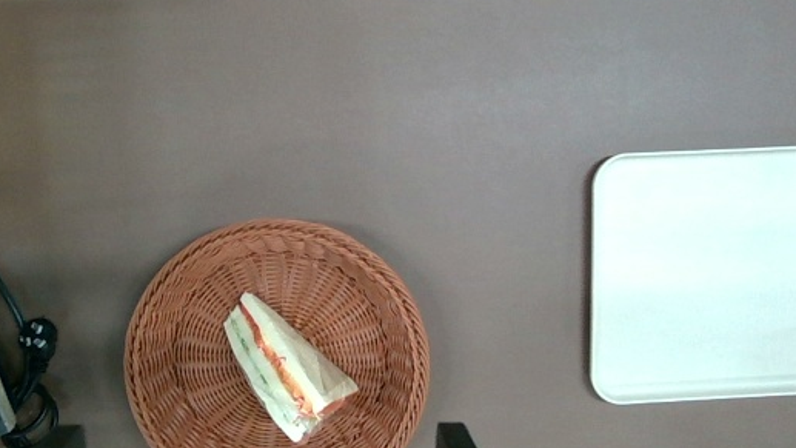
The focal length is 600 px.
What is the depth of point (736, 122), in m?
0.611
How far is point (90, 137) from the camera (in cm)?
60.2
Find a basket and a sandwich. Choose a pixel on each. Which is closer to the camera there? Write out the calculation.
Basket: at (188, 431), depth ≈ 61.1 cm
Sandwich: at (285, 370), depth ≈ 52.9 cm
Compare the depths: 52.9 < 61.1
Closer: sandwich
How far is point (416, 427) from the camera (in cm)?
58.5
